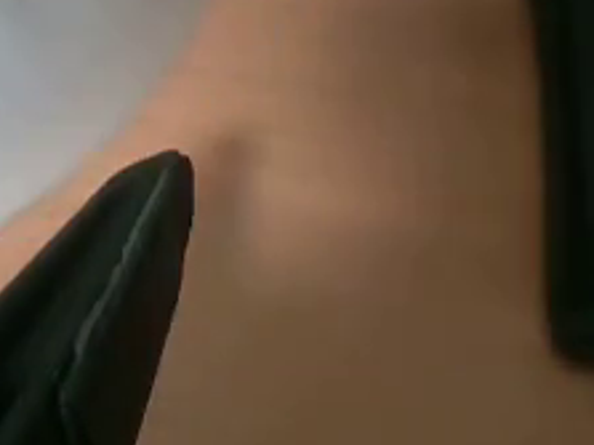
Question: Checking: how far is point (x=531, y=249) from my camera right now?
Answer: 141 millimeters

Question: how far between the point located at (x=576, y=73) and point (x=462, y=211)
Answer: 35 millimeters

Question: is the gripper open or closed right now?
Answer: looks open

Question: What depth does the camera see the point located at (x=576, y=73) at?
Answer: 151 millimeters

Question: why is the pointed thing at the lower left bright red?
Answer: it's not red, it's black

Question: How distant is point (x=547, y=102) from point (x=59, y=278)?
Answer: 91 millimeters

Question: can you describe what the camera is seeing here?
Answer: it's a blurry close-up of a plain brownish-tan surface, with a pale grey area in the upper left corner. dark pieces that look like gripper fingers come in from the left and right edges. nothing else can be made out clearly.

